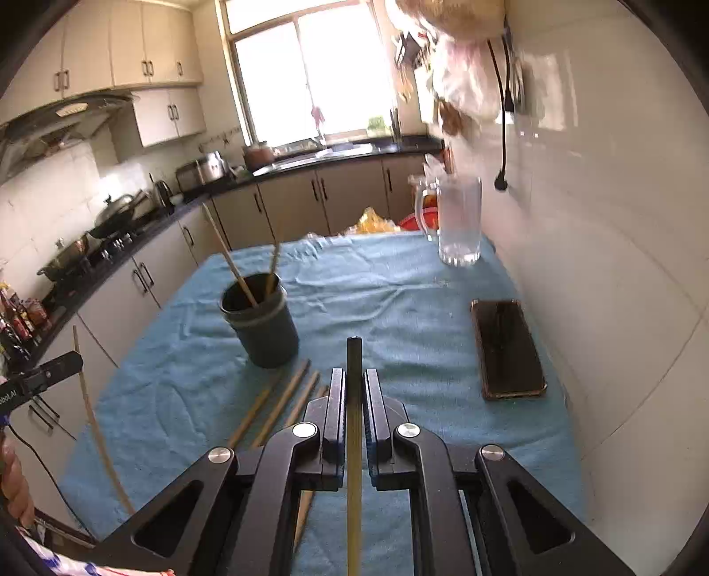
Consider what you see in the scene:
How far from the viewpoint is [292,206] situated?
1.519m

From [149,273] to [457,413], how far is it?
1358 mm

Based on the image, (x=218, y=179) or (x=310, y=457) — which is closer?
(x=310, y=457)

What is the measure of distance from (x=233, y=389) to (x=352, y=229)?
2.527 ft

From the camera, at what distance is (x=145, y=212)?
1.455 metres

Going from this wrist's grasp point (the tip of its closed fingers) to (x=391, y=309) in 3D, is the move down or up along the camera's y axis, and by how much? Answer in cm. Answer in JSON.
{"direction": "up", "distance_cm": 3.1}

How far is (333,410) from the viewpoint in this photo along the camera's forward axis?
0.088 metres

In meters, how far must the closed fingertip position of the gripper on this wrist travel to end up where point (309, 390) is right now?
0.192

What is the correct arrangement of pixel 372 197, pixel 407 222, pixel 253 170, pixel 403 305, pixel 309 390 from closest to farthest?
pixel 309 390 < pixel 403 305 < pixel 407 222 < pixel 372 197 < pixel 253 170

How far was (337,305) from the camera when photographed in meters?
0.425

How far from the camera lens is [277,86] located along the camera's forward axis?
1529 millimetres

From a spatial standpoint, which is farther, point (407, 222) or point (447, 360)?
point (407, 222)

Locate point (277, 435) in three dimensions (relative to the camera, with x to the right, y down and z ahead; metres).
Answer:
(-0.022, 0.039, 0.074)

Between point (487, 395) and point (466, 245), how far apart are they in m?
0.284

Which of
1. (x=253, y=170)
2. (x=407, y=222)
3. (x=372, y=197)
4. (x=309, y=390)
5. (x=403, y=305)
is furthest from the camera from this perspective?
(x=253, y=170)

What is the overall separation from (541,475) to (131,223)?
1.770 metres

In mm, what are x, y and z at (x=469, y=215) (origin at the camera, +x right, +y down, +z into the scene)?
(201, -152, 406)

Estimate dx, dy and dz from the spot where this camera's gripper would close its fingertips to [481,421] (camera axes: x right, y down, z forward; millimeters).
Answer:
(133, 81, 108)

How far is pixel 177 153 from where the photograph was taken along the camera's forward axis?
169.1 centimetres

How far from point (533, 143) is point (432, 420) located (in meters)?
0.534

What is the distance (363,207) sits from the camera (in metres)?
1.480

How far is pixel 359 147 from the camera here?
150.3cm

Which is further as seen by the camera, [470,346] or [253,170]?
[253,170]

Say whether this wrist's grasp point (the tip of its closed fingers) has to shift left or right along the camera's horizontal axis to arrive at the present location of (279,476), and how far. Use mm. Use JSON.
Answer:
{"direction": "left", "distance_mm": 19}

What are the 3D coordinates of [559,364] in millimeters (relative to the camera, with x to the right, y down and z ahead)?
(398, 111, 396)

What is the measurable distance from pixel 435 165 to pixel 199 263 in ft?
4.538

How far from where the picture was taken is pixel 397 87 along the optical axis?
1.350 m
